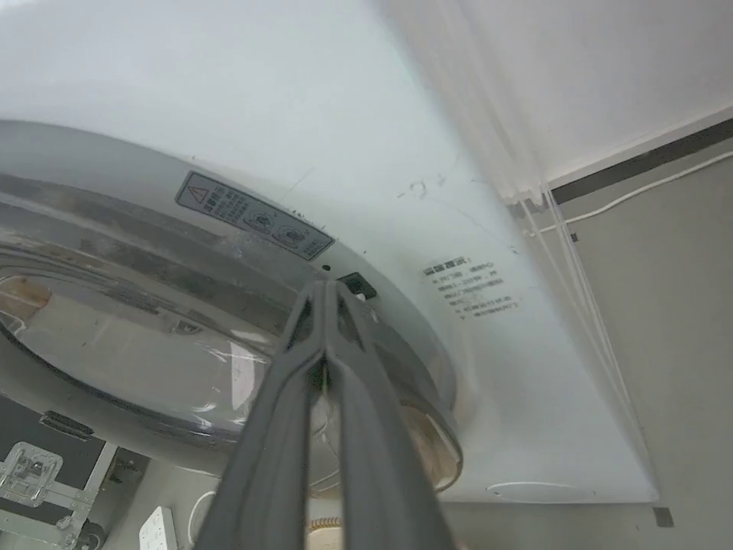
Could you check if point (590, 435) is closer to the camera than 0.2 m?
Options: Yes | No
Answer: No
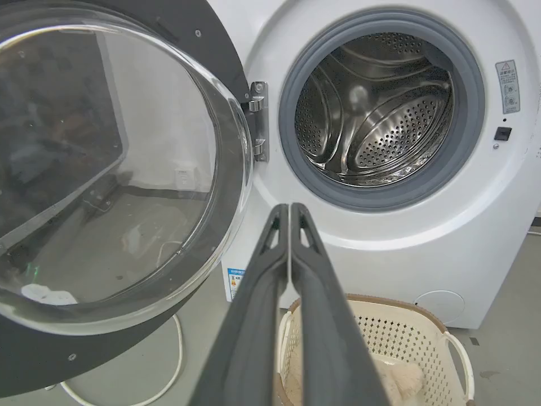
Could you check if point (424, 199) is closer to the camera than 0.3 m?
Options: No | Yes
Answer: No
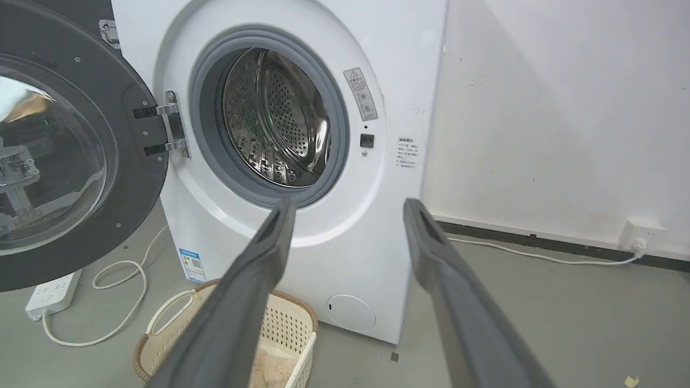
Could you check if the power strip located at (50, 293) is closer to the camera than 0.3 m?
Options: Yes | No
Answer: No
